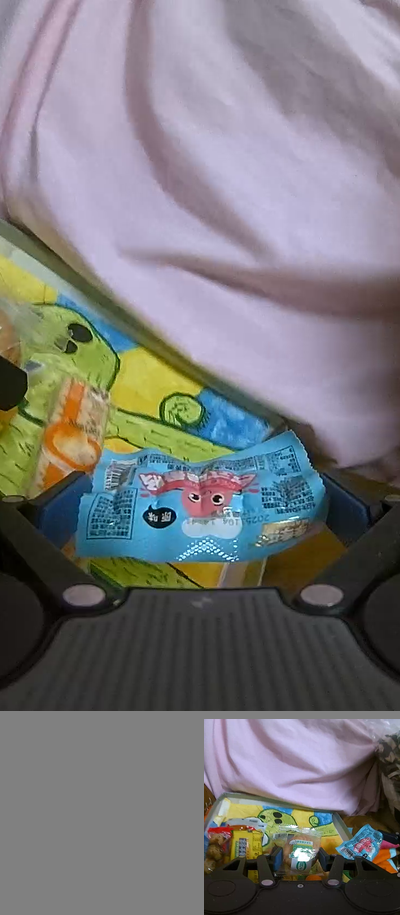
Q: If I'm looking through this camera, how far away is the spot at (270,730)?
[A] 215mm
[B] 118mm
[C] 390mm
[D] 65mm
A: A
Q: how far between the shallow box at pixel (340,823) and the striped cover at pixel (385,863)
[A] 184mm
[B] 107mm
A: A
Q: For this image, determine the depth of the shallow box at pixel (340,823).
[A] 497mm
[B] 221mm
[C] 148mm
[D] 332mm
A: D
